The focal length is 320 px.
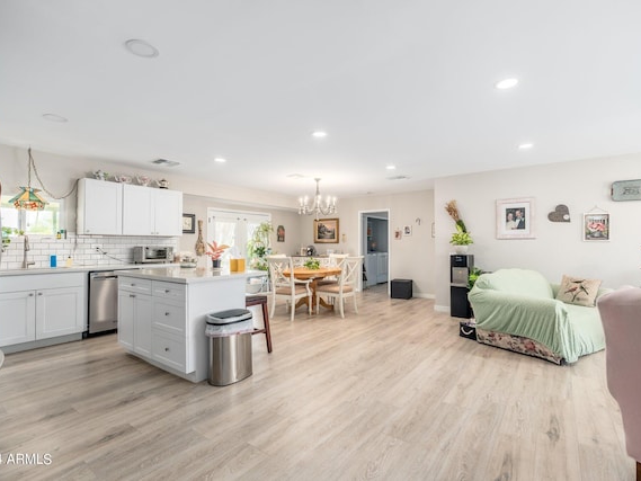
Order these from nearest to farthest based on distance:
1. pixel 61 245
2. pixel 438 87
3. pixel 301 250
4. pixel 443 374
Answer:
pixel 438 87 → pixel 443 374 → pixel 61 245 → pixel 301 250

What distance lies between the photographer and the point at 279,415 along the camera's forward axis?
89.9 inches

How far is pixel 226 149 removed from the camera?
4141 millimetres

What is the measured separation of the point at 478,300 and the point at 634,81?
94.7 inches

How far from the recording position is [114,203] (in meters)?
4.71

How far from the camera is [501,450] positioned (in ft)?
6.10

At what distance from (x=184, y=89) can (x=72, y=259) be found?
3420mm

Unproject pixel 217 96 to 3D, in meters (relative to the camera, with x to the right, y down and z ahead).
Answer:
(-0.84, -1.19, 2.69)

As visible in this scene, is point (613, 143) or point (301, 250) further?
point (301, 250)

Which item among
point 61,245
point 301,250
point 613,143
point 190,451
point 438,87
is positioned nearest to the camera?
point 190,451

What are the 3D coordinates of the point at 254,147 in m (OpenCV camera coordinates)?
(-0.81, -1.16, 4.03)

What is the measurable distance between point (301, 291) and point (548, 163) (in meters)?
4.22

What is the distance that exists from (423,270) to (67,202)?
6.40 m

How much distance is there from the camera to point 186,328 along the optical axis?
2.73 meters

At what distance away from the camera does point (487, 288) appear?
384 cm

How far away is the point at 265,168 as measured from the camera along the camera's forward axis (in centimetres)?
508

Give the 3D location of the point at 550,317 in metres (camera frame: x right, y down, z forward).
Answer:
(2.29, 0.76, 3.13)

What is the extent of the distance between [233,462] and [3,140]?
4445mm

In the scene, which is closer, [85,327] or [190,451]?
[190,451]

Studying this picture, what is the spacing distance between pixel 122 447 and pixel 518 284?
4.32m

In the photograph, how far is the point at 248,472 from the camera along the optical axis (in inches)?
67.8

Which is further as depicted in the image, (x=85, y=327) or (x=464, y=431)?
(x=85, y=327)

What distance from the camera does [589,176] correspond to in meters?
4.42
